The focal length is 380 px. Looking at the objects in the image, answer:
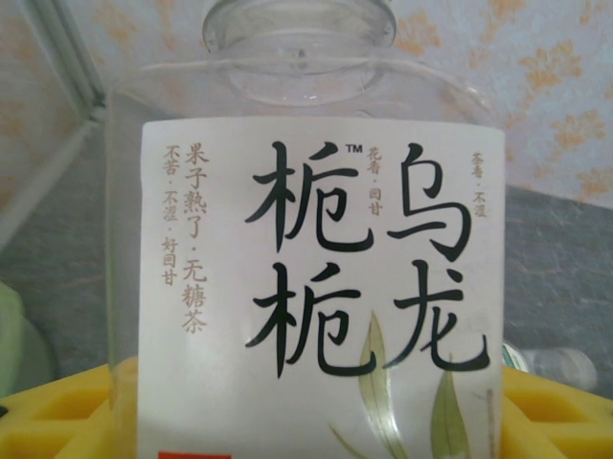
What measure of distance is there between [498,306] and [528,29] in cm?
40.4

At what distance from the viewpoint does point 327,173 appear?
0.061 metres

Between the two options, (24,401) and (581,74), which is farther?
(581,74)

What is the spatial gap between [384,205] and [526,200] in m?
0.516

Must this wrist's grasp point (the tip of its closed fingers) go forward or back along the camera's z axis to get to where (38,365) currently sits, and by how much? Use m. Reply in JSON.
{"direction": "forward", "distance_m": 0.223}

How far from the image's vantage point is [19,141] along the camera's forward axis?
479 mm

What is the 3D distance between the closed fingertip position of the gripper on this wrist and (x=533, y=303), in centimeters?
40.8

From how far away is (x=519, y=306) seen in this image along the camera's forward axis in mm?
408

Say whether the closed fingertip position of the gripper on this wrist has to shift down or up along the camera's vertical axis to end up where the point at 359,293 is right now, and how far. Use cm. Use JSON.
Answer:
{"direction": "up", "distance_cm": 2.5}

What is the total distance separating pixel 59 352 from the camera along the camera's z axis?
1.134ft

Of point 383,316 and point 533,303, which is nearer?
point 383,316

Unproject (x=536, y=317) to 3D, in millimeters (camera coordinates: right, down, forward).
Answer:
(253, 94, 401)

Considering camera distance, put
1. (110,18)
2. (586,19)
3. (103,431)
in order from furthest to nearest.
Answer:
(110,18), (586,19), (103,431)

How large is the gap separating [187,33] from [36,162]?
0.885 feet

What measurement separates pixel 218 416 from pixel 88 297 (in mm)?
381

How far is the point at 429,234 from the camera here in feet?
0.203

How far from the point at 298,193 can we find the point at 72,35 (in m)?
0.568

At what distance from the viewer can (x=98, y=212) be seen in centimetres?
43.0

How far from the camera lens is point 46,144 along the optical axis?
516 mm

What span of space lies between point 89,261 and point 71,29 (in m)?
0.308

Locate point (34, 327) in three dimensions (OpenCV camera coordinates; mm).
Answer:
(-254, 93, 356)

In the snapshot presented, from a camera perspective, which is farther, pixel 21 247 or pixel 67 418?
pixel 21 247

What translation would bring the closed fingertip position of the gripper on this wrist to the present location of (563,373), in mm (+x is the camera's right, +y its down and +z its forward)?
(229, 91, 234)

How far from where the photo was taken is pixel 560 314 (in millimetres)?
406

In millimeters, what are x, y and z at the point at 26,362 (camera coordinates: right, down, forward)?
(-226, 109, 306)

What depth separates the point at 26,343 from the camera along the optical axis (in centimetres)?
31.7

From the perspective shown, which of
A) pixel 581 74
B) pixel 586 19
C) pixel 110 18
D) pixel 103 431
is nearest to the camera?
pixel 103 431
